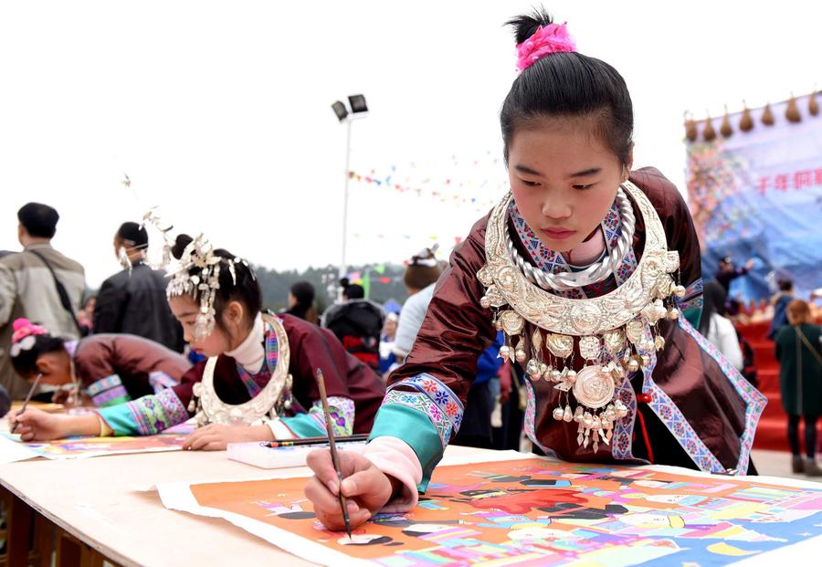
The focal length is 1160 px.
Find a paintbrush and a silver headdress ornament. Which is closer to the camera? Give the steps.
Paintbrush: pixel (333, 448), depth ~ 139.3 cm
Silver headdress ornament: pixel (194, 273), depth ~ 255.1 cm
Comparison: 139.3 < 255.1
Closer to the camera: paintbrush
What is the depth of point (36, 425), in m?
2.393
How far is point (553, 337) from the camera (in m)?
1.730
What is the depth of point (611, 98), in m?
1.601
